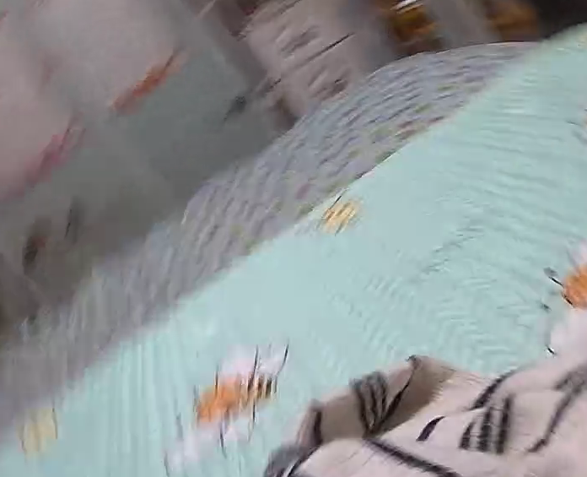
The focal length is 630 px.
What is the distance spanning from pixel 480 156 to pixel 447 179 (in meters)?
0.060

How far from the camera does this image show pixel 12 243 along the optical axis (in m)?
2.391

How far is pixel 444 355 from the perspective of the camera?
50.5 cm

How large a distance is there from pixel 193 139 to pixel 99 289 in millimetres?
1149

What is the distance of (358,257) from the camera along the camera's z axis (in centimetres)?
77.5

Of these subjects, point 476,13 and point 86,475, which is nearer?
point 86,475

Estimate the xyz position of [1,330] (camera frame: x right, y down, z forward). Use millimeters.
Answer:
(-1232, 345, 2427)

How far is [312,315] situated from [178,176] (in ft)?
6.287

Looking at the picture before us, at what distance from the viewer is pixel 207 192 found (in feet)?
5.544

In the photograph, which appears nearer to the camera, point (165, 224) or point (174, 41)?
point (165, 224)

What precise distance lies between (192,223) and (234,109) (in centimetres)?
118.1

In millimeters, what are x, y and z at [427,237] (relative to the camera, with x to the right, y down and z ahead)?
(154, -3, 721)

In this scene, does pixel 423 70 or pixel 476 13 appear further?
pixel 476 13

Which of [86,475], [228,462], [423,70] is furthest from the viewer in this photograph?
[423,70]

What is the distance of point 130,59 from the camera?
2.402 m

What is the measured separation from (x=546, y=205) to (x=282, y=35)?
2074mm

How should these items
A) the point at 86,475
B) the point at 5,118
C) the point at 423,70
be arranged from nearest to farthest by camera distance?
the point at 86,475
the point at 423,70
the point at 5,118

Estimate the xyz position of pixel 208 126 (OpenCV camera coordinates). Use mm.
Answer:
(-342, -465, 2535)

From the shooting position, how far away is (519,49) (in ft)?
4.049

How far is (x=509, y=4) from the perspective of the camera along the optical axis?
271.7cm

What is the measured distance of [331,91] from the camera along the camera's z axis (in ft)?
8.500

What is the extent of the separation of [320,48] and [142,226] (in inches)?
40.80

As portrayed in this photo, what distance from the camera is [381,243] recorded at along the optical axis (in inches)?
30.67
